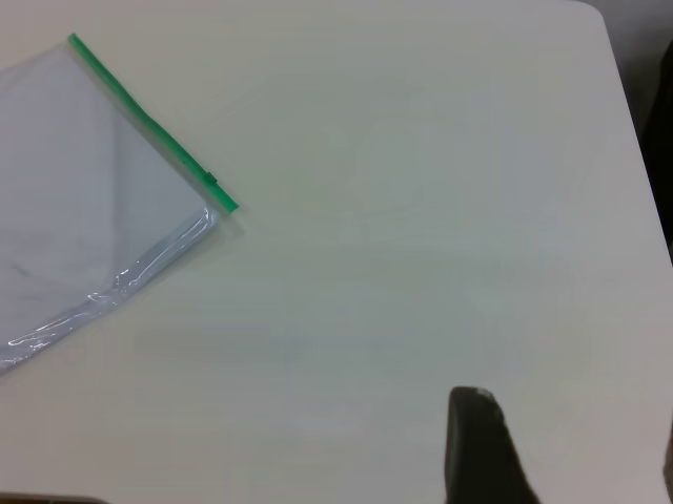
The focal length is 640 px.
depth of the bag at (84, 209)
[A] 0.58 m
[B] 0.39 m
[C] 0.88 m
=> A
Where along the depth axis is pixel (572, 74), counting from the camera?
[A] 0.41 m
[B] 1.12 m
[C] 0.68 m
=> C
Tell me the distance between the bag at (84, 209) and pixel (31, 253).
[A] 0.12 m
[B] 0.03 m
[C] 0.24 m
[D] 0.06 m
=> D
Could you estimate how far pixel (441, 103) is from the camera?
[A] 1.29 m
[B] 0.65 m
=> B
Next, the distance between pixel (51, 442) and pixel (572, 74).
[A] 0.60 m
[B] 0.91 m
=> A
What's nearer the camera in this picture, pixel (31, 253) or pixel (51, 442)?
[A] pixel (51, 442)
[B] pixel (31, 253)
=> A
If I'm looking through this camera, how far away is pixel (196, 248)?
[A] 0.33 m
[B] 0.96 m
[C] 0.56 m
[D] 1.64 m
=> C
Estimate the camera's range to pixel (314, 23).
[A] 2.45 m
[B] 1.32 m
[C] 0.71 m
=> C
